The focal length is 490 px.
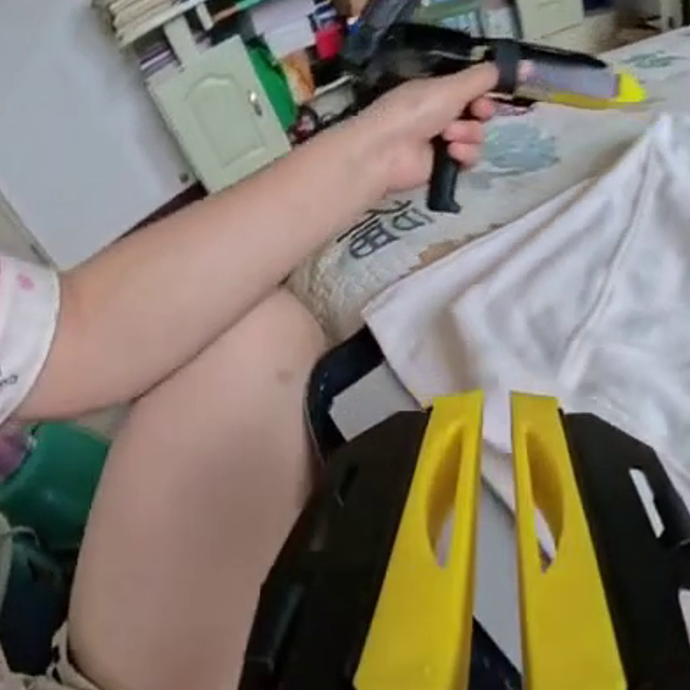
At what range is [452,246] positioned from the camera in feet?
1.469

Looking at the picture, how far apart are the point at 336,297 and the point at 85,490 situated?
1.071 metres

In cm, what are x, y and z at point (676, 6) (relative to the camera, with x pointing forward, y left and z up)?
(172.0, -141.5, 172.1)

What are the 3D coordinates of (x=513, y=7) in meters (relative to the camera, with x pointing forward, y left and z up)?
(2.373, -0.798, 1.943)

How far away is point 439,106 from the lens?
1.048 ft

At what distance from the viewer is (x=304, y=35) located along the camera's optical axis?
2.479 m

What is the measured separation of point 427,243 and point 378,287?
0.228ft

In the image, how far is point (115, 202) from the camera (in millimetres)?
2995

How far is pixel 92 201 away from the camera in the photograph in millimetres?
2933

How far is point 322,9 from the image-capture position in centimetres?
245.3

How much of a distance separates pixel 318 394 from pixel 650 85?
2.232 feet

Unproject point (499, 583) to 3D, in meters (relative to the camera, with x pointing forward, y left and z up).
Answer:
(0.209, -0.069, -0.114)

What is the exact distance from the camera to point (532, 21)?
92.96 inches

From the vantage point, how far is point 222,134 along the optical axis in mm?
2369

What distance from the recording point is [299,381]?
0.378 m
